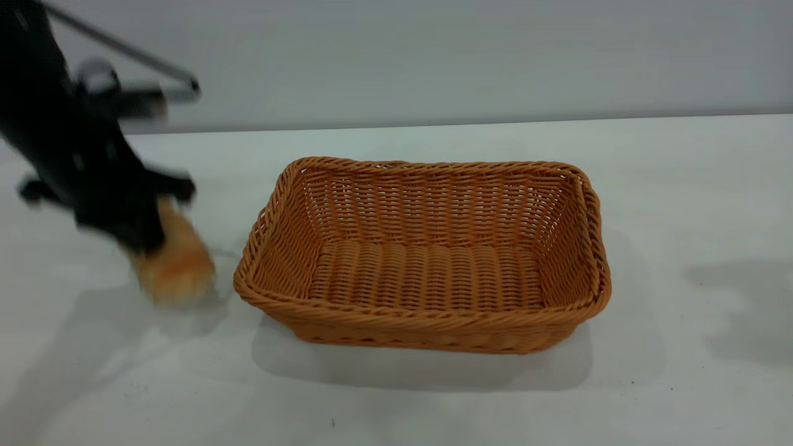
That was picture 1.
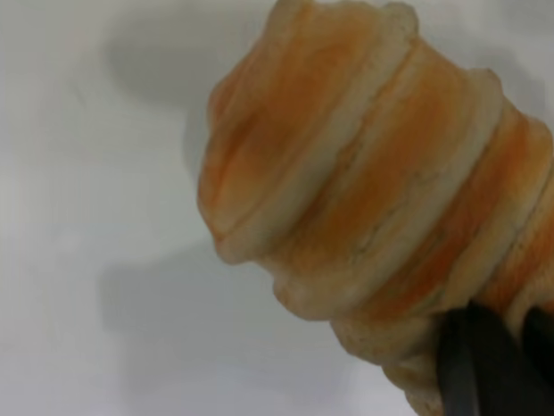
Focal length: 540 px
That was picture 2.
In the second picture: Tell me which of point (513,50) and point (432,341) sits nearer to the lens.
point (432,341)
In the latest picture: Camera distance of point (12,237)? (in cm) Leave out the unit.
19.0
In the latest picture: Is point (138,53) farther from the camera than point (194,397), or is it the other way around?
point (194,397)
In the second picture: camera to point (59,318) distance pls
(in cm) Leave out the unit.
19.7
